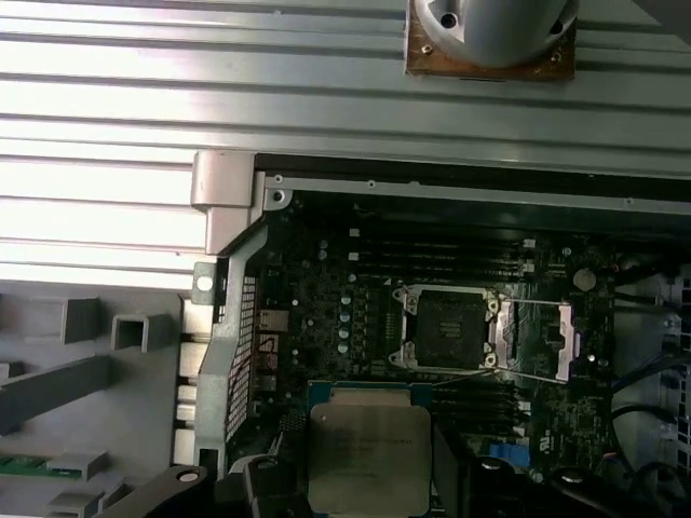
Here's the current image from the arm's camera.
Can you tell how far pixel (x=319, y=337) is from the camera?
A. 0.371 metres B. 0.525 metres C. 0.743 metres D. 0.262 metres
A
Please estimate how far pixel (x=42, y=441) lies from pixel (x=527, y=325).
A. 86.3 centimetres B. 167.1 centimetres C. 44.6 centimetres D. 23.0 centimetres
C
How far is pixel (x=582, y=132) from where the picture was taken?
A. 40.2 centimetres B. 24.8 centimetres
A
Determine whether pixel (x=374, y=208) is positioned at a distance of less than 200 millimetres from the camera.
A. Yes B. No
B
